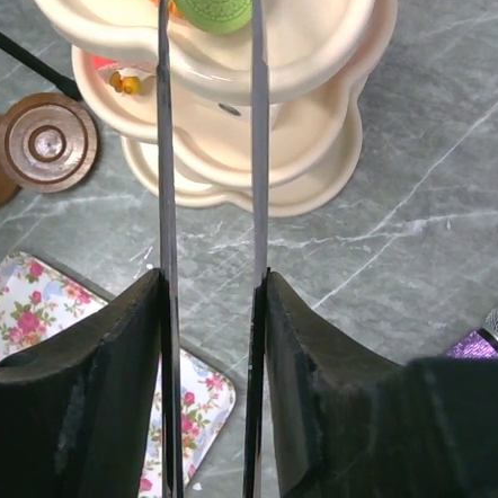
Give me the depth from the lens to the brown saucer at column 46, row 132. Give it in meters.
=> 0.481 meters
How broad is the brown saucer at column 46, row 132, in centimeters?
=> 11.2 centimeters
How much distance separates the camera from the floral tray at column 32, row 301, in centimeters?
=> 49.5 centimeters
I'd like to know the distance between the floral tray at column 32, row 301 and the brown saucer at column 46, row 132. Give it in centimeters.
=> 18.9 centimeters
